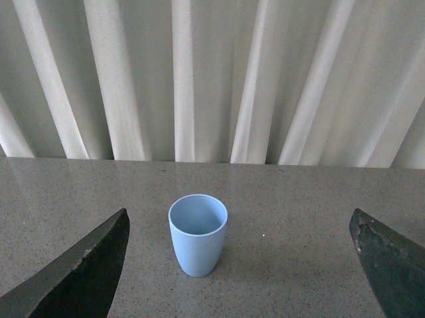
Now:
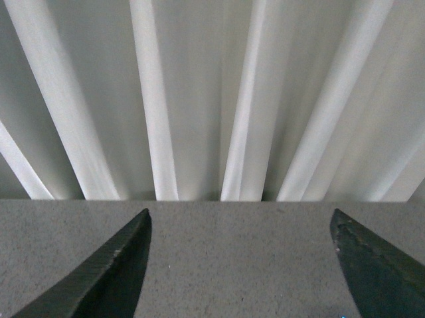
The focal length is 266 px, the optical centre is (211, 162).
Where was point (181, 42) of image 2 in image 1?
[207, 17]
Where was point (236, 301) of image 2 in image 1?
[245, 224]
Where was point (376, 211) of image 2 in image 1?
[363, 172]
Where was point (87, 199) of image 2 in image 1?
[116, 158]
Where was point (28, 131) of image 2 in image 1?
[79, 92]
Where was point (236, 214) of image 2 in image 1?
[244, 171]
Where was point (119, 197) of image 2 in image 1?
[144, 157]
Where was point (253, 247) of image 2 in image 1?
[258, 192]
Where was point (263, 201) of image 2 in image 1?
[266, 163]
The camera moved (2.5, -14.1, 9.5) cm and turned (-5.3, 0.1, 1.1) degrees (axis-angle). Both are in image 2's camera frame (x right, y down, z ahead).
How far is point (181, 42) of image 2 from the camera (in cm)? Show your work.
Match in image 1: (207, 17)
Lens distortion: small
Corrected for the turn = (207, 17) rotated by (5.3, -0.1, -1.1) degrees = (203, -17)
Disparity in y = -17 - 42 = -59 px
Pixels from centre = -17 - 162 = -179 px
Depth = (focal length * move down - pixels from centre * move ahead) / disparity = (266 * (-14.1) - (-179) * 9.5) / (-59) = (-3750.6 - (-1700.5)) / (-59) = -2050.1 / (-59) = 34.7 cm
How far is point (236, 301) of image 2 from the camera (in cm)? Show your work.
Match in image 1: (245, 224)
Lens distortion: small
Corrected for the turn = (245, 224) rotated by (5.3, -0.1, -1.1) degrees = (245, 198)
Disparity in y = 198 - 301 = -103 px
Pixels from centre = 198 - 162 = 36 px
Depth = (focal length * move down - pixels from centre * move ahead) / disparity = (266 * (-14.1) - 36 * 9.5) / (-103) = (-3750.6 - 342) / (-103) = -4092.6 / (-103) = 39.7 cm
